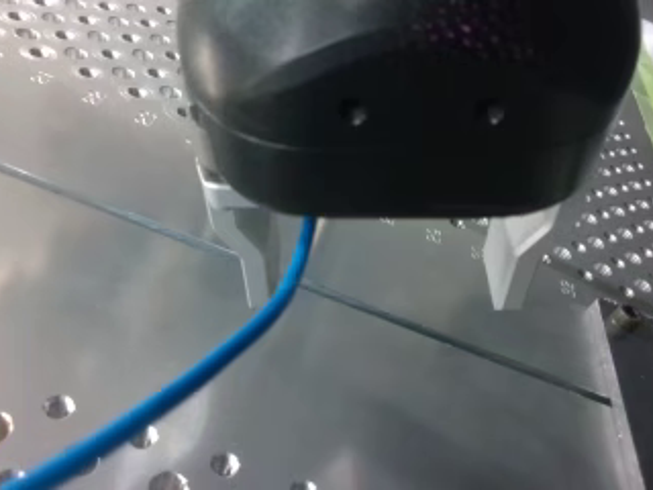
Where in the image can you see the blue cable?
[207,368]

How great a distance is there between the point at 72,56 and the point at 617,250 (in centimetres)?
25.4

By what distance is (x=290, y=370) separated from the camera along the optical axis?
17.4 centimetres

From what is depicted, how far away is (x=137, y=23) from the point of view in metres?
0.29

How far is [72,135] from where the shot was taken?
0.22m

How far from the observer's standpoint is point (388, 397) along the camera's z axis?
0.18 meters

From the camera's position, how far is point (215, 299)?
0.604ft

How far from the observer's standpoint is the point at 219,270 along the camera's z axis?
0.19 m

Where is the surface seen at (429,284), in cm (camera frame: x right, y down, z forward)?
(3.7, 1.4, 22.3)

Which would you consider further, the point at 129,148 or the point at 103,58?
the point at 103,58

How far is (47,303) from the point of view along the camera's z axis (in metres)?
0.16

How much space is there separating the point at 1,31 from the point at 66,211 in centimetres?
10.7

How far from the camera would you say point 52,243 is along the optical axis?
0.18 metres

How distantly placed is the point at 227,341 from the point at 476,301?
0.10 metres

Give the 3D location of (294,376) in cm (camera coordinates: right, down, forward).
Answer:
(-0.9, 3.7, 17.3)

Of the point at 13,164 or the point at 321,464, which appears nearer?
the point at 321,464

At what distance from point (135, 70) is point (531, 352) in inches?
7.59

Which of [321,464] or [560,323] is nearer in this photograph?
[321,464]
